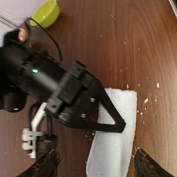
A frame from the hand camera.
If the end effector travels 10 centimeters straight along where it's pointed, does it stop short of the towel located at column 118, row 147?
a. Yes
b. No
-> b
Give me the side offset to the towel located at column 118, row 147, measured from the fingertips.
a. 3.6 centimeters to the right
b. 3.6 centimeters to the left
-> a
